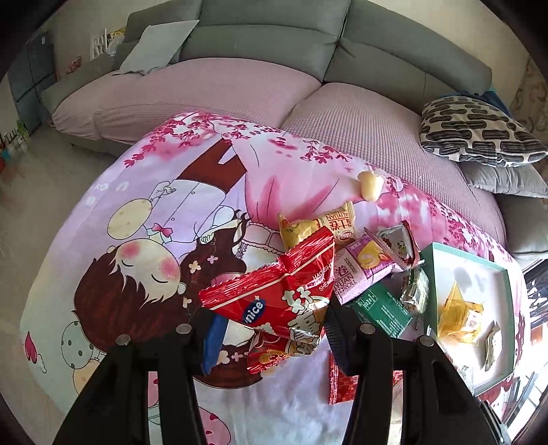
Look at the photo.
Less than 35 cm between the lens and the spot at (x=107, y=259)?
Yes.
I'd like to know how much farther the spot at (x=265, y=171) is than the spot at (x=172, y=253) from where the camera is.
Approximately 7.4 cm.
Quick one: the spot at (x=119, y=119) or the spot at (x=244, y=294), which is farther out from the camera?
The spot at (x=119, y=119).
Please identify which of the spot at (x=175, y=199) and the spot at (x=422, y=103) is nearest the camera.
The spot at (x=175, y=199).
